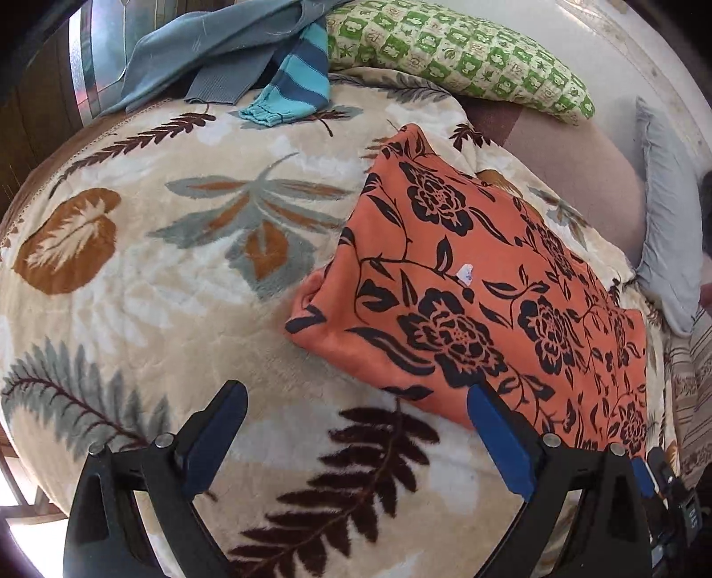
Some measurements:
What's the range from the camera to the striped sleeve at (293, 84)?
27.6 centimetres.
How far is the leaf-patterned blanket at (155, 266) from where the picture was taken?
14.5 centimetres.
If I drew a straight line from the leaf-patterned blanket at (155, 266) to the striped sleeve at (293, 84), how long would it be?
31.1 centimetres.
Of point (452, 119) and point (491, 508), which sits deeper in the scene?
Point (452, 119).
Estimate the true distance between point (333, 465) and point (341, 249).
11.8 centimetres.
